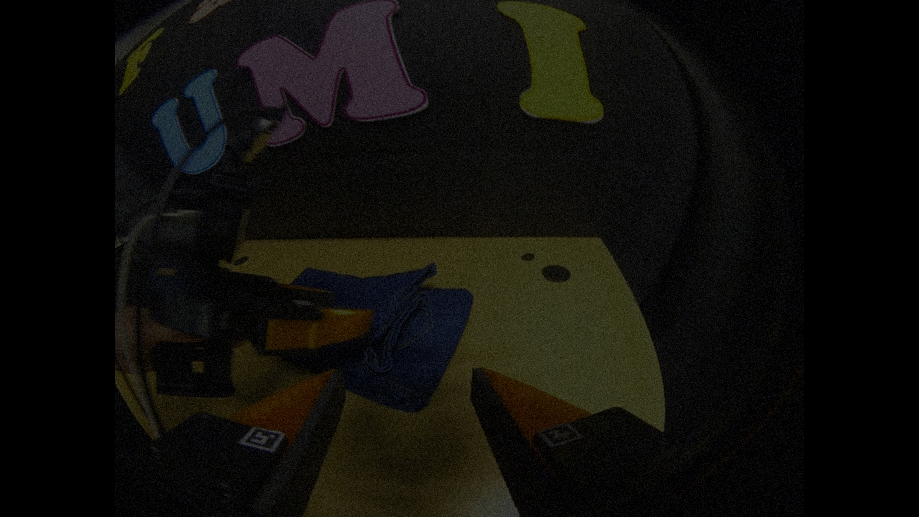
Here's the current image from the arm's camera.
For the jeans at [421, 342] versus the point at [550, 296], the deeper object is the point at [550, 296].
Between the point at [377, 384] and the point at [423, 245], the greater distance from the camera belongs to the point at [423, 245].
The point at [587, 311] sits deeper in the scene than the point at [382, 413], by 0.12 m.
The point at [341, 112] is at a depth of 0.37 m.
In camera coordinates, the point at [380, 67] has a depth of 0.31 m.
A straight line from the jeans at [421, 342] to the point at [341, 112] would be 0.45 m long.
